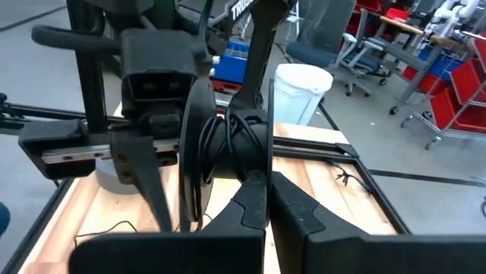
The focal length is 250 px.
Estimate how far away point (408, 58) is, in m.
3.150
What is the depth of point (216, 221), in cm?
6.3
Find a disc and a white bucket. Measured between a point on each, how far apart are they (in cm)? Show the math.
Disc: at (200, 110), depth ≈ 12.4 cm
White bucket: at (302, 80), depth ≈ 176.7 cm
Difference in the image plane ≈ 59.8 cm
Depth difference = 176.7 - 12.4 = 164.3 cm
Total distance = √(difference in the image plane² + depth difference²) = √(59.8² + 164.3²) = 174.8 cm
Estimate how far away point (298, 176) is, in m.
0.661
